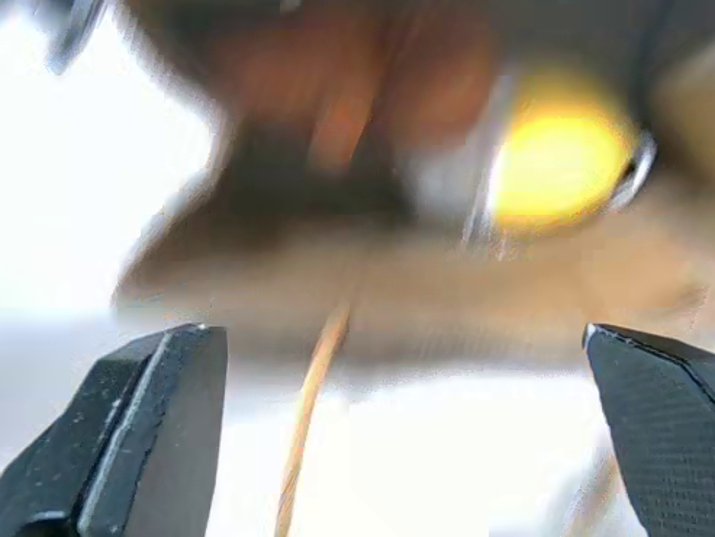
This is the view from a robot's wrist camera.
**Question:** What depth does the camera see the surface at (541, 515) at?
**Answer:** 15.3 cm

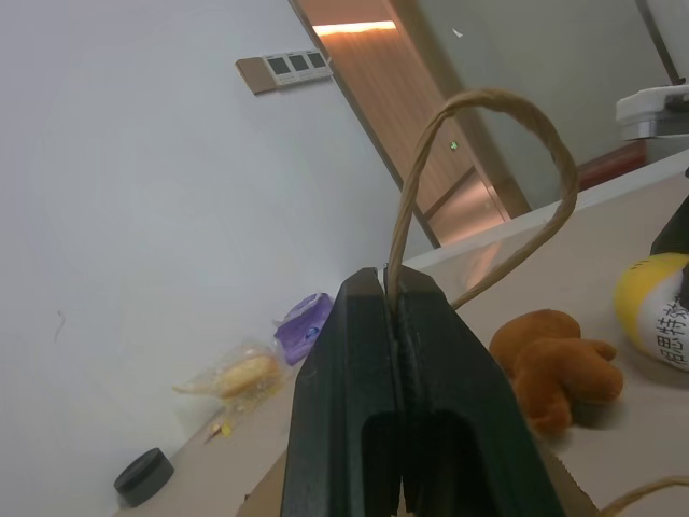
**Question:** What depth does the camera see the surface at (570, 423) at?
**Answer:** 25.9 cm

